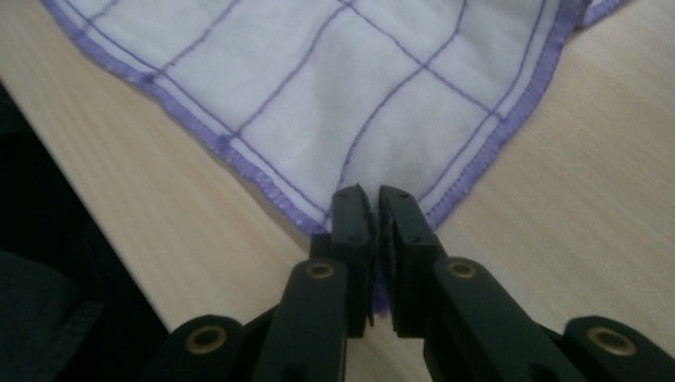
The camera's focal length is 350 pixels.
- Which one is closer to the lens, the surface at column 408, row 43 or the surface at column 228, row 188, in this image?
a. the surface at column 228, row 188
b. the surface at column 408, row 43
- a
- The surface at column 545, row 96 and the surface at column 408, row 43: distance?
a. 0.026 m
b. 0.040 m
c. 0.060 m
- c
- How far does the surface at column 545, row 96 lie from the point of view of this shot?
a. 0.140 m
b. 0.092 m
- a
